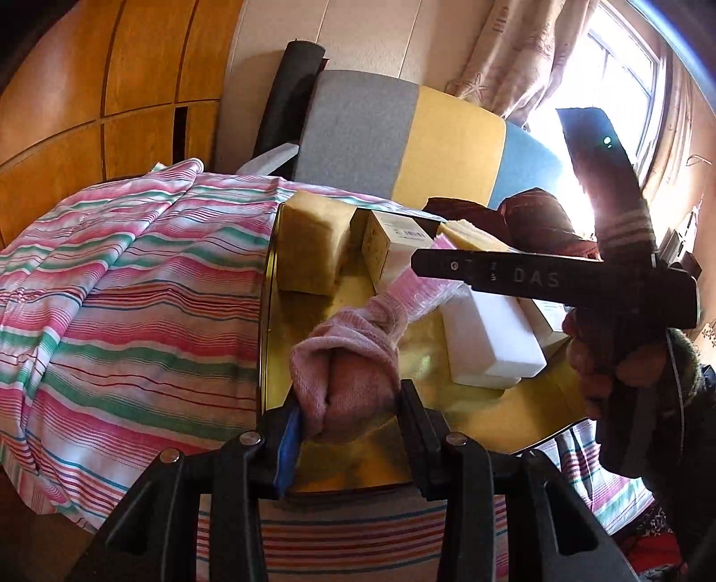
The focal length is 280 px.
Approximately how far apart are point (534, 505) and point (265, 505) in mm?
125

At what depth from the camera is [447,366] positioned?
0.21 meters

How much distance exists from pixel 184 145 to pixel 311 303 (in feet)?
3.39

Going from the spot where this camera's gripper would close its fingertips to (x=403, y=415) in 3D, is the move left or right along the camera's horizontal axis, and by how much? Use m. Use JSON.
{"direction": "right", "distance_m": 0.020}

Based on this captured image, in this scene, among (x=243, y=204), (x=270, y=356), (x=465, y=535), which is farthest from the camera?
(x=243, y=204)

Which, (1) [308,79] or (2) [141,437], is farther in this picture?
(1) [308,79]

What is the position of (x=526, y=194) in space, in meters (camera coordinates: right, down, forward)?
(0.431, -0.293, 0.537)

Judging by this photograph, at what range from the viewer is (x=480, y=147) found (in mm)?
822

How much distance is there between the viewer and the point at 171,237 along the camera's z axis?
0.27 metres

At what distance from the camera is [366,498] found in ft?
0.42

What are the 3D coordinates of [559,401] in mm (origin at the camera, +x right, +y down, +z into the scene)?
(201, 85, 201)

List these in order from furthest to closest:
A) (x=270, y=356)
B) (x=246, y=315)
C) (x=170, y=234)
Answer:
(x=170, y=234) → (x=246, y=315) → (x=270, y=356)

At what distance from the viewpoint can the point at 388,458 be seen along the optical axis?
145 mm

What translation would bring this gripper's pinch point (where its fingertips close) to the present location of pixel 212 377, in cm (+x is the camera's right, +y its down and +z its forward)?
(-9.1, 0.7, 3.1)

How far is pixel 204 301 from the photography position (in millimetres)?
208

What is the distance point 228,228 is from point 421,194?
2.725 feet

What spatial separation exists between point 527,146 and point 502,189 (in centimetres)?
25.2

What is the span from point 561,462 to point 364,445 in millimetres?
177

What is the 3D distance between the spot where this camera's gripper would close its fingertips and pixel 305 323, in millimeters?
93

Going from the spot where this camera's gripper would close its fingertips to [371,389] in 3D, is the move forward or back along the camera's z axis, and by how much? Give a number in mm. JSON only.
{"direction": "back", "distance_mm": 30}

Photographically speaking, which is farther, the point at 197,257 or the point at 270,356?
the point at 197,257

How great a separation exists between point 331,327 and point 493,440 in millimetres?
147

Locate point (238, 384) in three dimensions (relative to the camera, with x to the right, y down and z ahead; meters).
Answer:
(-0.074, 0.046, 0.163)

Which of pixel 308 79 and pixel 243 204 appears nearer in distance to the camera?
pixel 243 204

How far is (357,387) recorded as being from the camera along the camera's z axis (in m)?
0.10

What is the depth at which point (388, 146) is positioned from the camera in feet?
2.78

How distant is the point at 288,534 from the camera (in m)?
0.10
